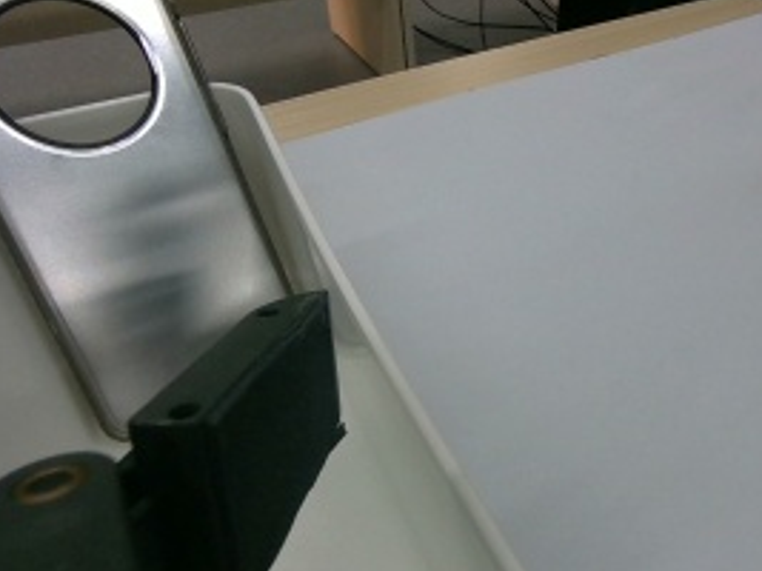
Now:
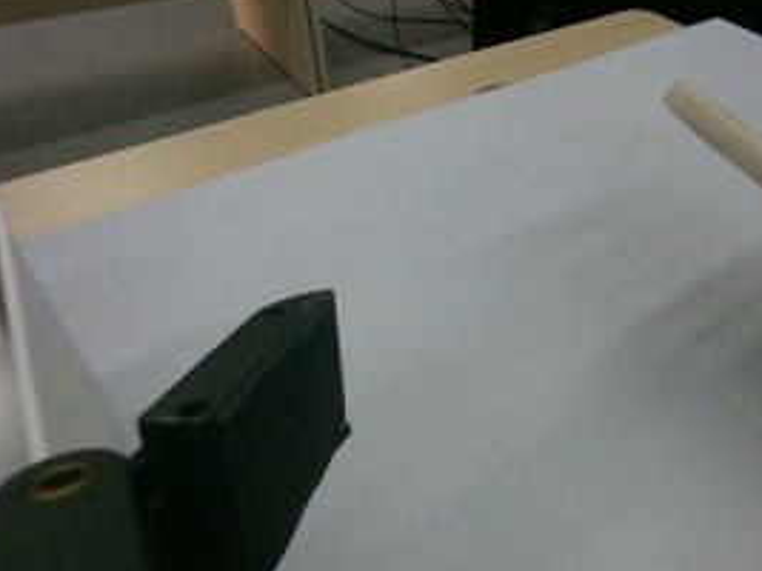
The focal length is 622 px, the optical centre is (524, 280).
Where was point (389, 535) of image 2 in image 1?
[540, 400]
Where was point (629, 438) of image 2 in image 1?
[752, 340]
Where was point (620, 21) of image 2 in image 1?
[717, 3]
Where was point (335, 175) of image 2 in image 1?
[467, 121]
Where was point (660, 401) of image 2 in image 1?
out of view
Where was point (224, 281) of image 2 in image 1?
[378, 200]
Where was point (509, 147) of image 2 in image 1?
[624, 102]
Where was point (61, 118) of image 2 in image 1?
hidden
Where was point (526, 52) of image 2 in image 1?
[631, 28]
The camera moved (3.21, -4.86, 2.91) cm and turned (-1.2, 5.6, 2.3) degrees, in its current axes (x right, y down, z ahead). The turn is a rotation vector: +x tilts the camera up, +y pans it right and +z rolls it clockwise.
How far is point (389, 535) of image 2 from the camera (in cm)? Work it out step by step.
Match in image 1: (540, 400)
Lens distortion: small
Corrected for the turn = (540, 400) rotated by (1.2, -5.6, -2.3) degrees = (484, 387)
Parallax in y = 387 − 535 = -148 px
Pixels from centre = 387 − 280 = 107 px
Depth = (focal length × move down − pixels from centre × move ahead) / parallax = (622 × (-4.86) − 107 × 2.91) / (-148) = (-3022.92 − 311.37) / (-148) = -3334.29 / (-148) = 22.5 cm
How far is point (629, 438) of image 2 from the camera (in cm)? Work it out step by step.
Match in image 1: (752, 340)
Lens distortion: small
Corrected for the turn = (752, 340) rotated by (1.2, -5.6, -2.3) degrees = (687, 318)
Parallax in y = 318 − 438 = -120 px
Pixels from centre = 318 − 280 = 38 px
Depth = (focal length × move down − pixels from centre × move ahead) / parallax = (622 × (-4.86) − 38 × 2.91) / (-120) = (-3022.92 − 110.58) / (-120) = -3133.5 / (-120) = 26.1 cm
